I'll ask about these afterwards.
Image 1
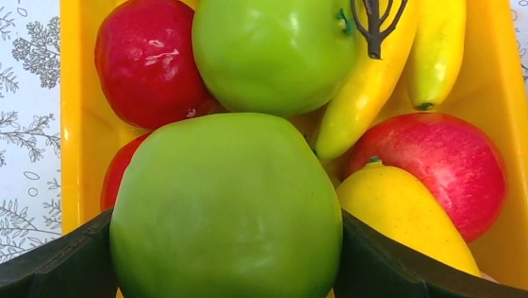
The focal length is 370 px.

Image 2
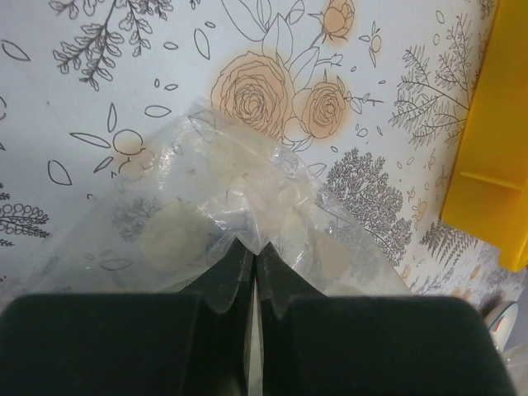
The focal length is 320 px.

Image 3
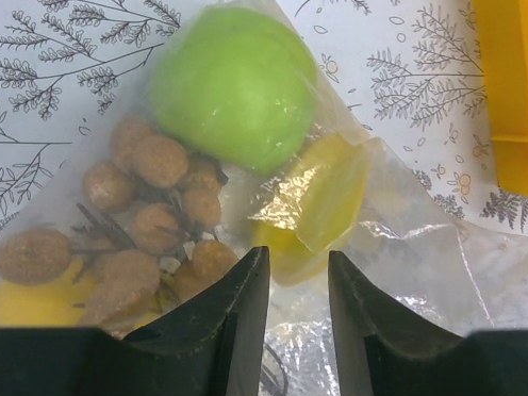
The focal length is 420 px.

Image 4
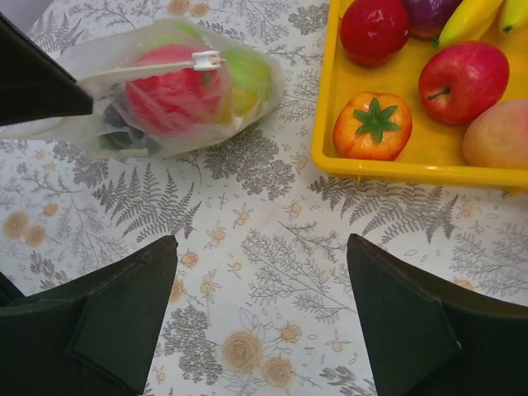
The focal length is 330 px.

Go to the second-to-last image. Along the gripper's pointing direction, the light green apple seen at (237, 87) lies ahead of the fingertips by sixty-nine millimetres.
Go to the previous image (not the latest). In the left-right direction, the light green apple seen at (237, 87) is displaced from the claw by twenty-six millimetres left.
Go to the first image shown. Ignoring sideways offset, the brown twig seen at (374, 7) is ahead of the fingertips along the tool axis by seventy-five millimetres.
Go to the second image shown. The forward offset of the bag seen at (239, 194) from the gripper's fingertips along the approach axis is ten millimetres.
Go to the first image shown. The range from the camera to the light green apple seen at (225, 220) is ninety-eight millimetres.
